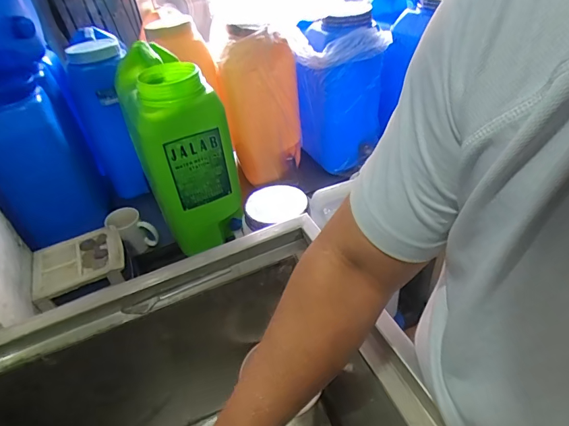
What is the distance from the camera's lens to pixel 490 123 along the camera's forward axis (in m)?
0.215

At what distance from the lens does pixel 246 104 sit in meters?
1.016

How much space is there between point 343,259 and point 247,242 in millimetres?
286

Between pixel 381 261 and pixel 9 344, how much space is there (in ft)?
1.674

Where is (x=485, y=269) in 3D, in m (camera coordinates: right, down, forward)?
(0.126, 0.035, 0.241)

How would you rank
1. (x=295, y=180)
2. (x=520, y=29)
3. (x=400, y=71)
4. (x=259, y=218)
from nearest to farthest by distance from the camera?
(x=520, y=29)
(x=259, y=218)
(x=400, y=71)
(x=295, y=180)

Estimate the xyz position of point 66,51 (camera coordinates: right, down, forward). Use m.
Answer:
(-0.506, -0.375, 0.891)

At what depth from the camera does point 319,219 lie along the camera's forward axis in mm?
763

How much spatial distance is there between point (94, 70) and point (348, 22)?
0.594 meters

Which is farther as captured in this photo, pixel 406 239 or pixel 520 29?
pixel 406 239

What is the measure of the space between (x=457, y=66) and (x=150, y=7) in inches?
45.34

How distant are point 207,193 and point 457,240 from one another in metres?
0.603

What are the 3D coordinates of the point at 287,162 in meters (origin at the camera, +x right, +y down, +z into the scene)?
(0.009, -0.143, 1.096)

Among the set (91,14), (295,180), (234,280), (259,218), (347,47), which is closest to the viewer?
(234,280)

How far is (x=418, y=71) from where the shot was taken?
0.261 meters

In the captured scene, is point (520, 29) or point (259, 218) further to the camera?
point (259, 218)

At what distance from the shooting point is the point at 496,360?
0.903ft

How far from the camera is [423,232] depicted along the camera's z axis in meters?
0.295

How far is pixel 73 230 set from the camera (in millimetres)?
923

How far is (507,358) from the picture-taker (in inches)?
10.48

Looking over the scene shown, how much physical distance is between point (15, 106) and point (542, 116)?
84.4 cm

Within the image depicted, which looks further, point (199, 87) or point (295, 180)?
point (295, 180)

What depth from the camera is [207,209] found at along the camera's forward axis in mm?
824
